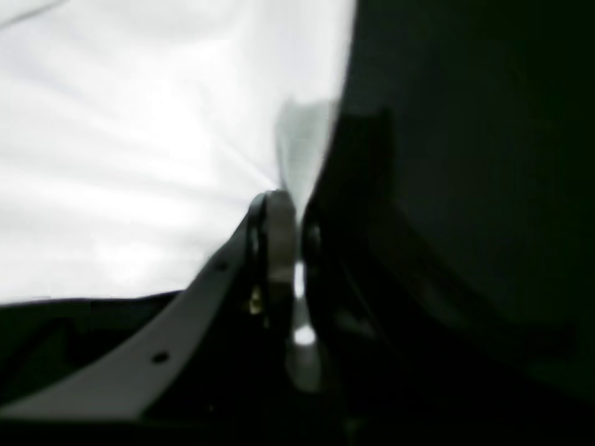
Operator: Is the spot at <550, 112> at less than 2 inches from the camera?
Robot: Nope
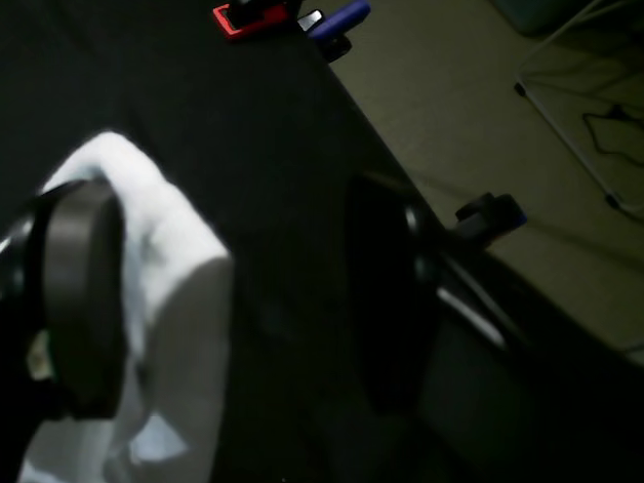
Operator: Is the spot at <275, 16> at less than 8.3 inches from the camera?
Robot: Nope
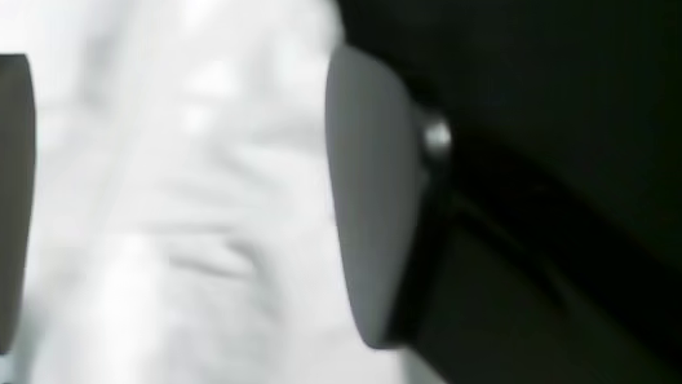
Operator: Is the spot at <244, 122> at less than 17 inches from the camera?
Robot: Yep
